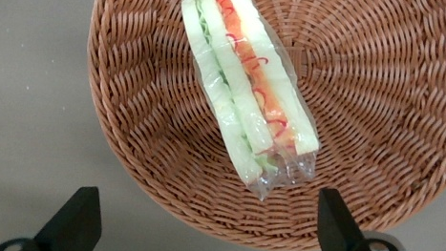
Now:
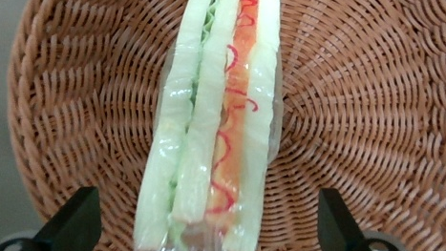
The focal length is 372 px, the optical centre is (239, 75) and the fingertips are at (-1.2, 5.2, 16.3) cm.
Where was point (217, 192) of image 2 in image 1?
[273, 123]
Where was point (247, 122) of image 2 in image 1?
[266, 72]
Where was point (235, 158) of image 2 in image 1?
[271, 97]
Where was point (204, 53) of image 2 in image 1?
[215, 49]
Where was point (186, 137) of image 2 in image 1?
[234, 105]
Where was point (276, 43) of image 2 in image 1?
[256, 13]
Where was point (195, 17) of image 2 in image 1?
[195, 32]
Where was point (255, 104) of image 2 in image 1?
[265, 58]
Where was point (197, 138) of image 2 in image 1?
[240, 100]
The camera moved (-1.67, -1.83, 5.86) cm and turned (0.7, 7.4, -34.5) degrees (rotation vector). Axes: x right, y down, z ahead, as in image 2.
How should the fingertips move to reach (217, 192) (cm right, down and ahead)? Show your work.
Match in image 1: (273, 123)
Lens distortion: small
With the camera's turn undone = (273, 123) rotated by (-0.7, -7.4, 34.5) degrees = (193, 124)
Shift in y = 124 − 192 = -68 px
Pixels from centre = 124 − 75 = 49 px
Depth = (focal length × move down − pixels from centre × move ahead) / shift = (372 × (-1.83) − 49 × 5.86) / (-68) = (-680.76 − 287.14) / (-68) = -967.9 / (-68) = 14.2 cm
Right of the camera = (x − centre x) × depth / focal length = (217 − 239) × 14.2 / 372 = -0.8 cm
Down from the camera = (y − centre y) × depth / focal length = (192 − 75) × 14.2 / 372 = 4.5 cm
Offset = (right, down, depth) − fingertips = (-0.8, 4.5, 14.2) − (-1.2, 5.2, 16.3) = (0.4, -0.7, -2.1) cm
Would the fingertips close on that exact spot? maybe
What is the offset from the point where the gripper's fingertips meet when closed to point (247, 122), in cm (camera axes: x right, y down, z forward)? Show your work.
Match in image 1: (266, 72)
Lens distortion: small
With the camera's turn undone = (266, 72) rotated by (-0.7, -7.4, 34.5) degrees = (216, 78)
Shift in y = 78 − 122 = -44 px
Pixels from centre = 78 − 75 = 3 px
Depth = (focal length × move down − pixels from centre × move ahead) / shift = (372 × (-1.83) − 3 × 5.86) / (-44) = (-680.76 − 17.58) / (-44) = -698.34 / (-44) = 15.9 cm
Right of the camera = (x − centre x) × depth / focal length = (247 − 239) × 15.9 / 372 = 0.3 cm
Down from the camera = (y − centre y) × depth / focal length = (122 − 75) × 15.9 / 372 = 2.0 cm
Offset = (right, down, depth) − fingertips = (0.3, 2.0, 15.9) − (-1.2, 5.2, 16.3) = (1.5, -3.2, -0.4) cm
Would the fingertips close on that exact spot? no
